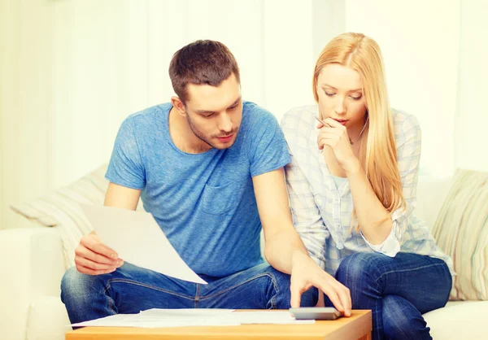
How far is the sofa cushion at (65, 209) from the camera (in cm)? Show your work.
Edge pixels: (10, 208), (107, 165)
Real size ≈ 28.4 cm
Size in the image = √((107 - 10)² + (208 - 165)²) = 106 px
Focal length ≈ 1490 px
Distance = focal length · real size / size in the image = 1490 · 28.4 / 106 = 399.2 cm
